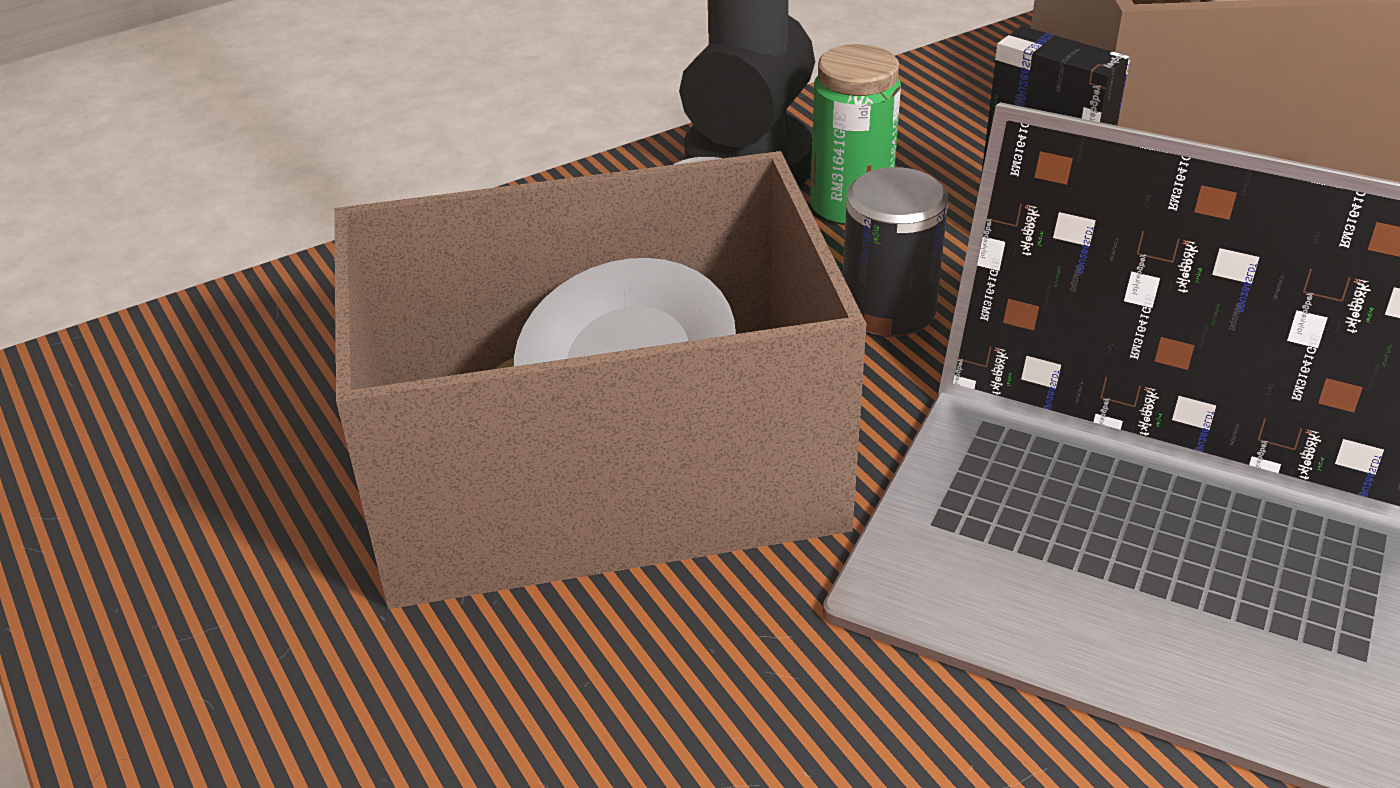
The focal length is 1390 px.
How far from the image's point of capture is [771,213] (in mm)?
973

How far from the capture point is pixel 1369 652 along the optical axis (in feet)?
2.656

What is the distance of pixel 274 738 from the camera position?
0.796 metres

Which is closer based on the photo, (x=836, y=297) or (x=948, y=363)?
(x=836, y=297)

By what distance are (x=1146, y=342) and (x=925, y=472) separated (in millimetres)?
169

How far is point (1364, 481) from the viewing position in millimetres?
891

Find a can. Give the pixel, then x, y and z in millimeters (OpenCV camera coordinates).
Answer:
(895, 248), at (142, -105, 1010)

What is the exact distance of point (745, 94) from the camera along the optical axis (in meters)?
1.155

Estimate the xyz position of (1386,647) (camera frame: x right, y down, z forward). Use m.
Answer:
(0.400, 0.148, 0.812)

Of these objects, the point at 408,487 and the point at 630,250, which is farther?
the point at 630,250

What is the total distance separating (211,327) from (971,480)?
23.63 inches

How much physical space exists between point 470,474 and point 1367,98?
826mm

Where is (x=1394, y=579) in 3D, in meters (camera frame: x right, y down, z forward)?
(0.424, 0.113, 0.852)

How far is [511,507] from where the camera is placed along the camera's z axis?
0.835 m

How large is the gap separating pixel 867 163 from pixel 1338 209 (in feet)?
1.295

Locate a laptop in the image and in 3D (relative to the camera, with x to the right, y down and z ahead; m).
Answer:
[1163, 452], at (0.313, 0.040, 0.942)

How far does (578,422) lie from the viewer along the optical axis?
80.4 cm

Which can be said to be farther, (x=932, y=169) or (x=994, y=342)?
(x=932, y=169)

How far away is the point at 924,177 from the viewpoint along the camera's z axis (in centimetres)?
103.4
